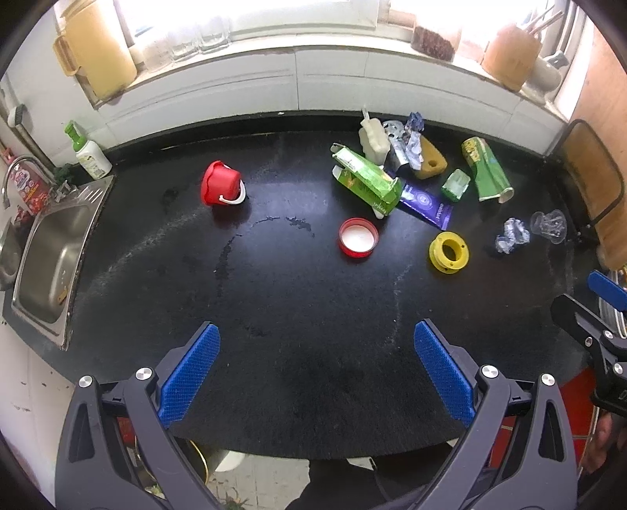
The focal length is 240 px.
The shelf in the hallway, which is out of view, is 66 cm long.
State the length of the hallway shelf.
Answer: The hallway shelf is 66 cm long.
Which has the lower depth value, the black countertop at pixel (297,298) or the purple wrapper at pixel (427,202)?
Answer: the black countertop
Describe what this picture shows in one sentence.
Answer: Gripper jaws with blue pads reach over a dark counter holding a small red toy-like bucket, a yellow ring-shaped spool, crumpled packaging and other small items.
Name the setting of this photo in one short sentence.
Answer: It looks like a kitchen counter beneath a window.
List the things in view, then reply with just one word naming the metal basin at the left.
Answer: Sink
